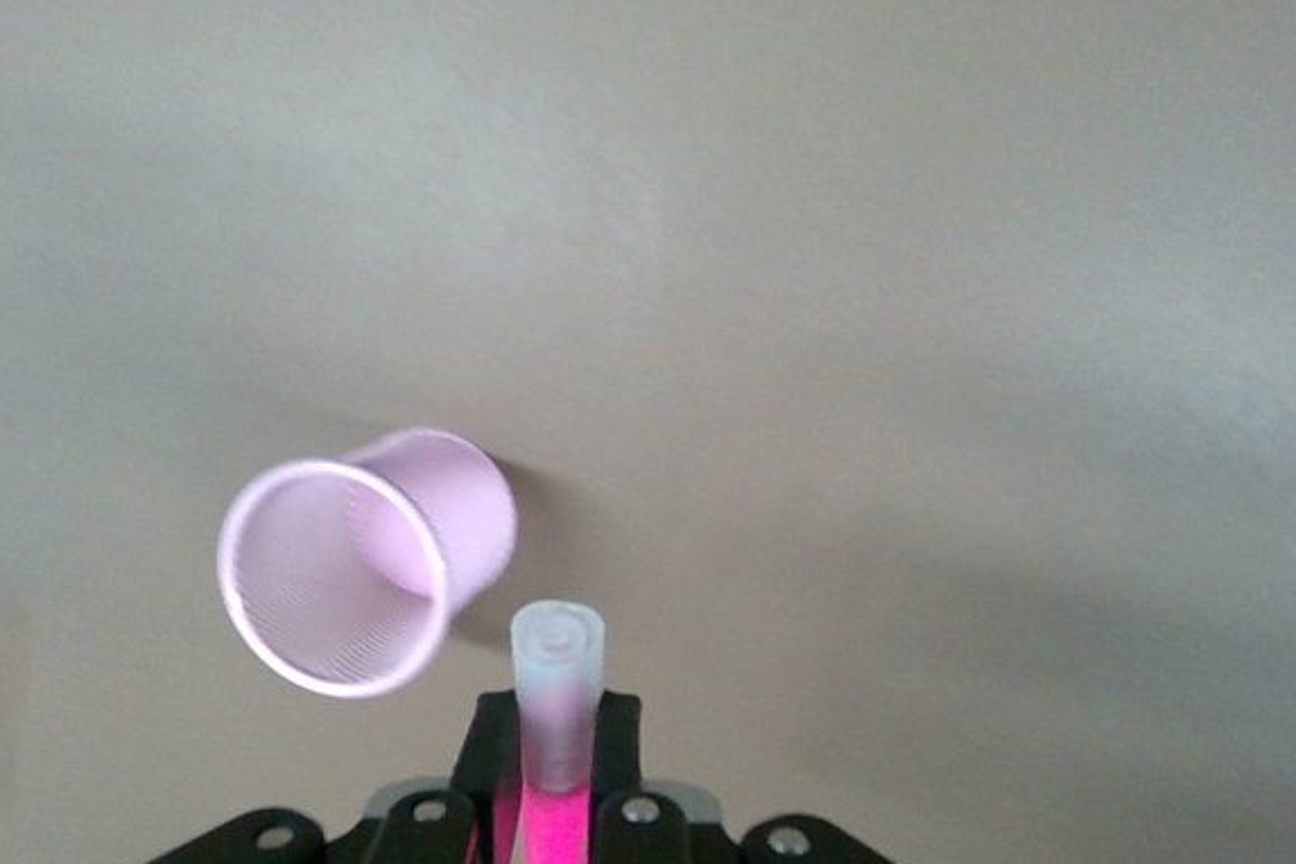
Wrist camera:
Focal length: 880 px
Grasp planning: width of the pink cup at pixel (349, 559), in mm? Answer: 85mm
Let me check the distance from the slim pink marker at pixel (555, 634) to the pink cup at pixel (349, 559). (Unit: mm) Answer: 278mm
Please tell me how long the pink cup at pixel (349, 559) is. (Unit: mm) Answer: 124mm
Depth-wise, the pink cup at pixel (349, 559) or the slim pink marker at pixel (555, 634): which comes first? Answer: the slim pink marker
